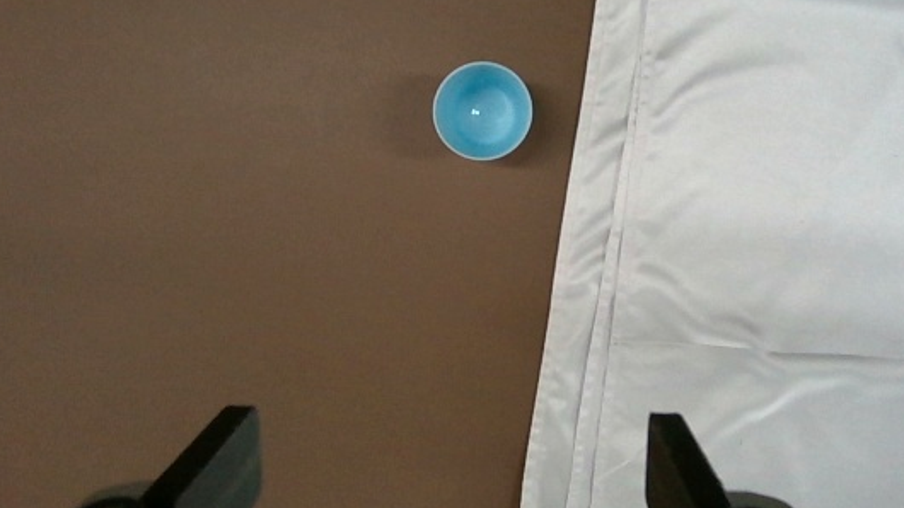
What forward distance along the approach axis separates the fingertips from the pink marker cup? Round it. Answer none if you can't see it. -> none
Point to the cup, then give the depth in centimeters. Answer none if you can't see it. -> (483,111), 59 cm
